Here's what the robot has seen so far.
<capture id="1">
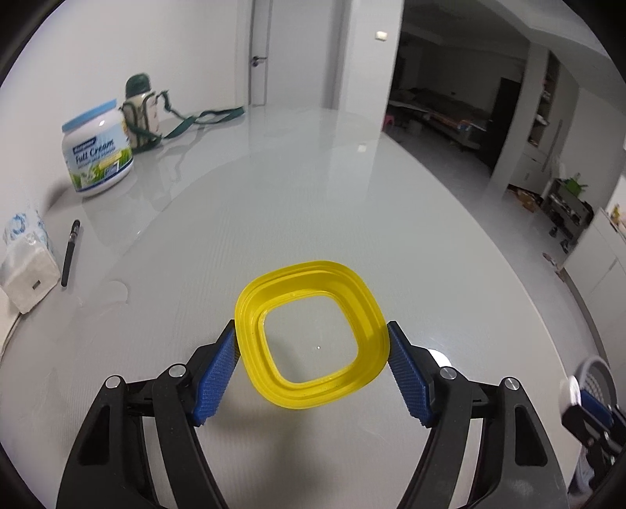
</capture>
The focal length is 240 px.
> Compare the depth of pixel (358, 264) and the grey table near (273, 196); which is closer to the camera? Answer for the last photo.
Pixel (358, 264), I think.
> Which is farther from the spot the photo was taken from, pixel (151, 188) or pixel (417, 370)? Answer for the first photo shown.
Looks like pixel (151, 188).
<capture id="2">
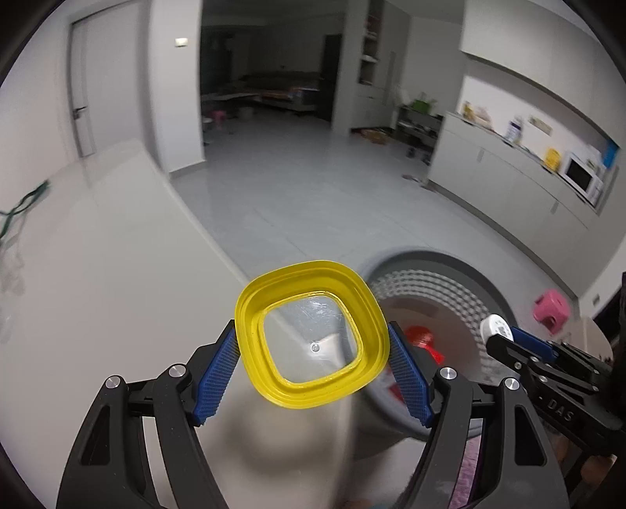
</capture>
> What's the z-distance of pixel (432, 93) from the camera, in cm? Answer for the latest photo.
It's about 270.1 centimeters away.
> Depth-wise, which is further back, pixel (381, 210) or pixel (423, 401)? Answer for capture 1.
Pixel (381, 210) is the farther one.
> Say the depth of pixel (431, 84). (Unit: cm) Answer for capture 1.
Somewhere near 454.4 centimeters.
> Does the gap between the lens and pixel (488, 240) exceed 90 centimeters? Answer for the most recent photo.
yes
